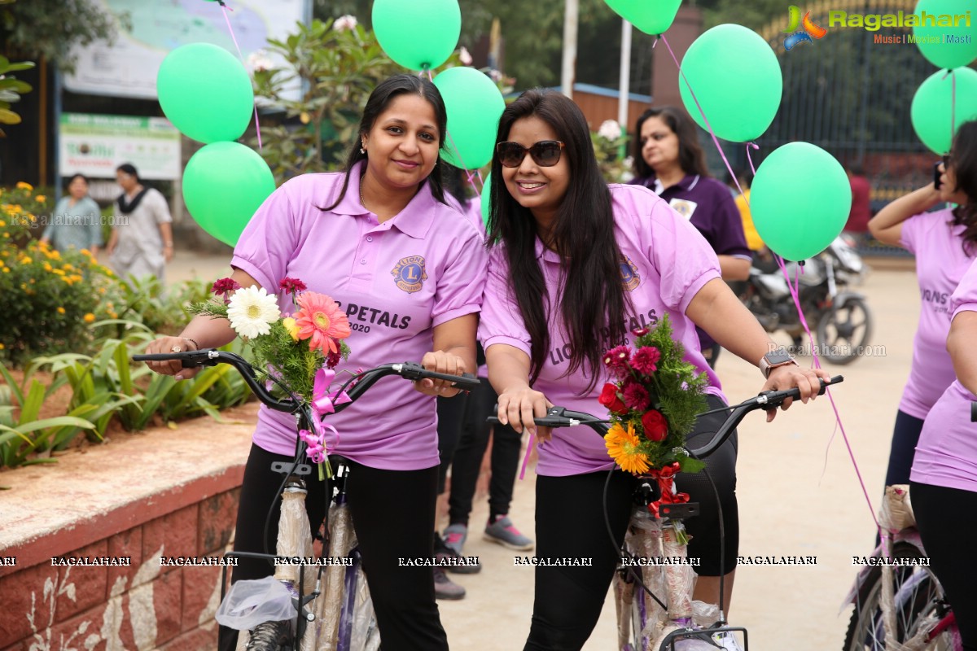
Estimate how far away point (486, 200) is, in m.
3.74
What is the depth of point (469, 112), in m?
3.75
